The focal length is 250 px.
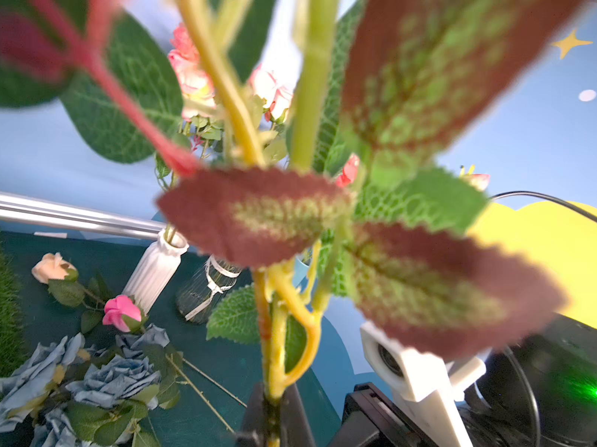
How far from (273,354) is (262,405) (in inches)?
0.54

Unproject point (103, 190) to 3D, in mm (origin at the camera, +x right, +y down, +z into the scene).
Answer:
(-360, -57, 427)

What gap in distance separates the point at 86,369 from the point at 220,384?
0.253 m

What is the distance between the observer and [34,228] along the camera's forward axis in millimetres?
386

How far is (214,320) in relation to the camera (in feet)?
0.342

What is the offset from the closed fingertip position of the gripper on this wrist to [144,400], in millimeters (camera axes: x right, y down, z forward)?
(-159, 124, 154)

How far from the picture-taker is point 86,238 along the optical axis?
0.447 meters

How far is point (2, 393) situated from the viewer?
0.785ft

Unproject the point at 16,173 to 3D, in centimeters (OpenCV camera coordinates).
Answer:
(-42.4, -7.2, 33.7)

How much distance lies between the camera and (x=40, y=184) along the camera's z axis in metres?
0.363

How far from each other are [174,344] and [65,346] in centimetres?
20.1

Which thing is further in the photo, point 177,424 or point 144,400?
point 177,424

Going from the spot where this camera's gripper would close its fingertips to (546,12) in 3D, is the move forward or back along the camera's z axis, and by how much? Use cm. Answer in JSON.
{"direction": "back", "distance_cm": 4.7}

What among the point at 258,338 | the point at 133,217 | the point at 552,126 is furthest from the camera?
the point at 552,126

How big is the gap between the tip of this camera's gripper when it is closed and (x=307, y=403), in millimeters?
601

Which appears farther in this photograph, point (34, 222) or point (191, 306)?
point (191, 306)

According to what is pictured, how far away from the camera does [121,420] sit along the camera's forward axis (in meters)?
0.229

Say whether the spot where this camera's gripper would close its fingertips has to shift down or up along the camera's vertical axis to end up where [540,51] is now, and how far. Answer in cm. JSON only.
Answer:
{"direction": "up", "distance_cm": 8.1}

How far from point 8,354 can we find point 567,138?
0.979 meters

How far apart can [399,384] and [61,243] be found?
55.7 cm

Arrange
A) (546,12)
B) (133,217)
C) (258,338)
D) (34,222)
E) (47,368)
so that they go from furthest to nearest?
1. (133,217)
2. (34,222)
3. (47,368)
4. (258,338)
5. (546,12)

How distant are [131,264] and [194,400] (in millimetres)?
277

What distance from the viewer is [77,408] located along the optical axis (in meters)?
0.217

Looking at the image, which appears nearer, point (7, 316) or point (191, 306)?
point (7, 316)

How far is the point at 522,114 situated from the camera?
60.0cm

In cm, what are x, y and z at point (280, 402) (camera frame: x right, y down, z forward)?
(-0.6, 5.0, 7.1)

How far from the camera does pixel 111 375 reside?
0.241 metres
